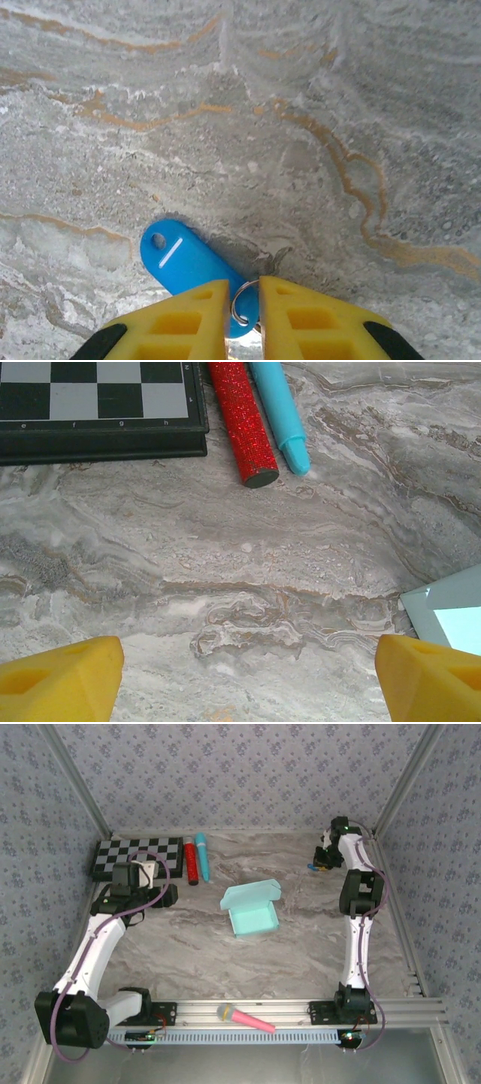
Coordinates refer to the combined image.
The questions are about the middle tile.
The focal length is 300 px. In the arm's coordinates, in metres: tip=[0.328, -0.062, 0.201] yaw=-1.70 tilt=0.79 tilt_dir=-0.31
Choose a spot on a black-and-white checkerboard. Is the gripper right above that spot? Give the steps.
Black-and-white checkerboard: pixel (98, 407)
Spot straight below the gripper: (212, 646)
Error right in the image: about -0.115 m
Error up in the image: about 0.207 m
Image right, in the arm's axes = (cos(yaw), sin(yaw)) = (cos(-1.70), sin(-1.70)) = (-0.129, -0.992)
Image up, in the arm's axes = (-sin(yaw), cos(yaw)) = (0.992, -0.129)
Move = error right * image right + error up * image up = -0.115 * (-0.129, -0.992) + 0.207 * (0.992, -0.129) = (0.220, 0.087) m
New position = tip + move = (0.328, -0.062) + (0.220, 0.087) = (0.548, 0.025) m
Distance to move = sqrt(0.220^2 + 0.087^2) = 0.237 m
Lined up (within 0.02 m)? 0.237 >= 0.02, so no
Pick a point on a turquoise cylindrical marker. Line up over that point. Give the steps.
Turquoise cylindrical marker: pixel (279, 414)
Spot straight below the gripper: (212, 646)
Error right in the image: about 0.062 m
Error up in the image: about 0.237 m
Image right, in the arm's axes = (cos(yaw), sin(yaw)) = (cos(-1.70), sin(-1.70)) = (-0.129, -0.992)
Image up, in the arm's axes = (-sin(yaw), cos(yaw)) = (0.992, -0.129)
Move = error right * image right + error up * image up = 0.062 * (-0.129, -0.992) + 0.237 * (0.992, -0.129) = (0.227, -0.092) m
New position = tip + move = (0.328, -0.062) + (0.227, -0.092) = (0.555, -0.154) m
Distance to move = sqrt(0.227^2 + (-0.092)^2) = 0.245 m
Already lined up (within 0.02 m)? 0.245 >= 0.02, so no
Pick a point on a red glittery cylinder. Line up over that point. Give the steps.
Red glittery cylinder: pixel (242, 422)
Spot straight below the gripper: (212, 646)
Error right in the image: about 0.020 m
Error up in the image: about 0.213 m
Image right, in the arm's axes = (cos(yaw), sin(yaw)) = (cos(-1.70), sin(-1.70)) = (-0.129, -0.992)
Image up, in the arm's axes = (-sin(yaw), cos(yaw)) = (0.992, -0.129)
Move = error right * image right + error up * image up = 0.020 * (-0.129, -0.992) + 0.213 * (0.992, -0.129) = (0.209, -0.047) m
New position = tip + move = (0.328, -0.062) + (0.209, -0.047) = (0.537, -0.109) m
Distance to move = sqrt(0.209^2 + (-0.047)^2) = 0.214 m
Already lined up (within 0.02 m)? 0.214 >= 0.02, so no
